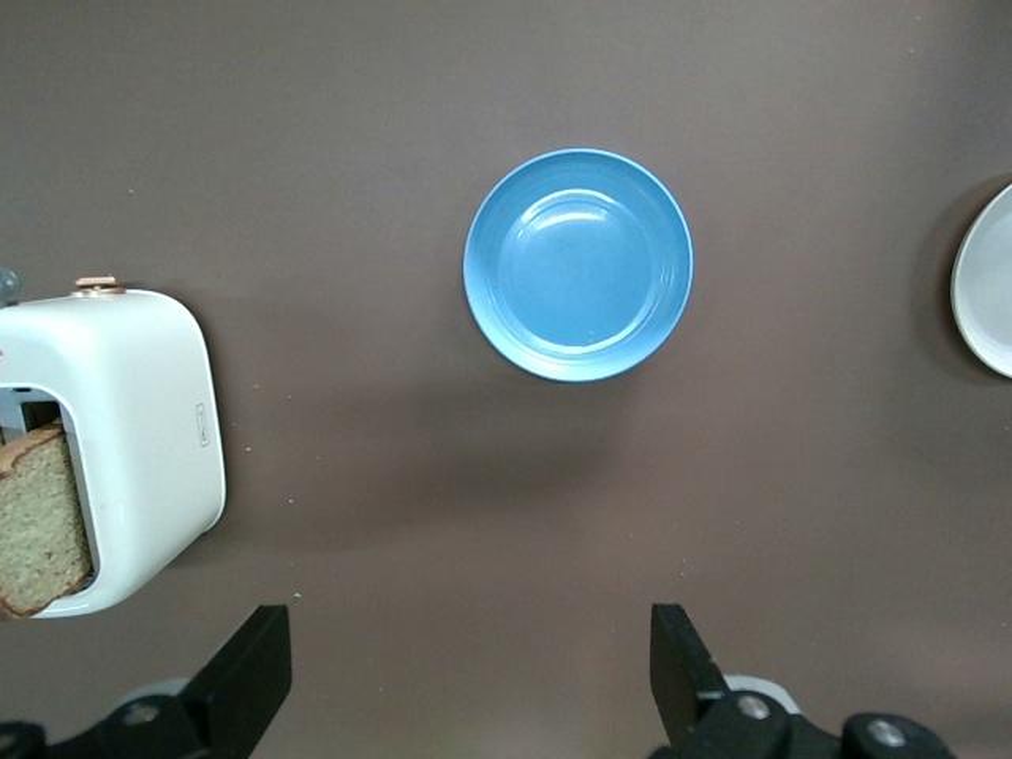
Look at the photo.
So the gripper opens to 14 centimetres. Is the blue plate at (x=577, y=252) too wide for it? -> Yep.
The bread at (x=43, y=541): which way does the blue plate at (x=577, y=252) have to move to get there, right or left? -> left
Moving the toaster at (x=106, y=356) horizontally to reach the blue plate at (x=577, y=252): right or left? -> right
If you start at the blue plate at (x=577, y=252) and move toward the bread at (x=43, y=541) in the picture, do you go down or up? -> down
With the bread at (x=43, y=541) as the fixed target, is the toaster at (x=106, y=356) moved down or up in the image? -> down
